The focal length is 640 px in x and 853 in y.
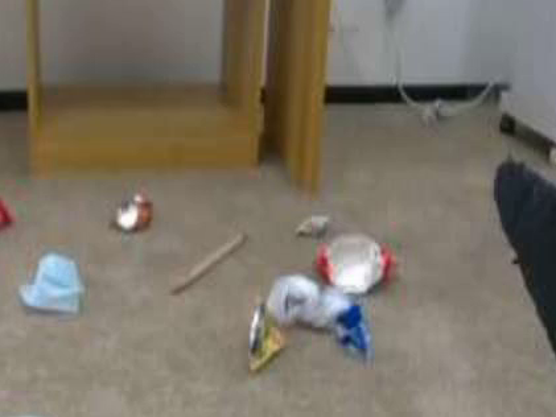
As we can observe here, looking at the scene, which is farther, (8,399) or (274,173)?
(274,173)

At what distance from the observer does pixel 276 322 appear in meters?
1.06

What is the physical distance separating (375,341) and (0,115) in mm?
1314

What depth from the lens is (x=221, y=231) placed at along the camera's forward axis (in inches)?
52.88

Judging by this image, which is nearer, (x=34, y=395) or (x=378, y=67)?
(x=34, y=395)

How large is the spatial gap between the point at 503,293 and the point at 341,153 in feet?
2.15

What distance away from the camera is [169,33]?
78.47 inches

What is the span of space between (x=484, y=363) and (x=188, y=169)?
0.83 meters

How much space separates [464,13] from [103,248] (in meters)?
1.58

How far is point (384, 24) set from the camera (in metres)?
2.23

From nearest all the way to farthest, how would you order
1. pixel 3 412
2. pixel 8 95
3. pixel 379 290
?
pixel 3 412, pixel 379 290, pixel 8 95

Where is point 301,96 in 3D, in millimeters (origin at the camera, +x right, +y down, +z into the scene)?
(51, -207, 1569)

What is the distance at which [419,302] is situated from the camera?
3.909 ft

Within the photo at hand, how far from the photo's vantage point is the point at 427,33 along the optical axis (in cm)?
228.7

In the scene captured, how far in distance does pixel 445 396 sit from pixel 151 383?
43.7cm

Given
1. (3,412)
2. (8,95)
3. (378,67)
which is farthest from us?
(378,67)

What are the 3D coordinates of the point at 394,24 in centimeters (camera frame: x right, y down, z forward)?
(38.8, -47.9, 224.2)

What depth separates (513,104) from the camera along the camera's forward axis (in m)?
2.06

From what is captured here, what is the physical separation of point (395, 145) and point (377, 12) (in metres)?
0.47

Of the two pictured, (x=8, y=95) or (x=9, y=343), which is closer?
(x=9, y=343)

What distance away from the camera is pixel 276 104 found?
1.73 metres

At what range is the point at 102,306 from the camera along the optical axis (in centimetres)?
106.4

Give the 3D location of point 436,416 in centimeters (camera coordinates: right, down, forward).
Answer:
(21.9, 22.2, 94.0)
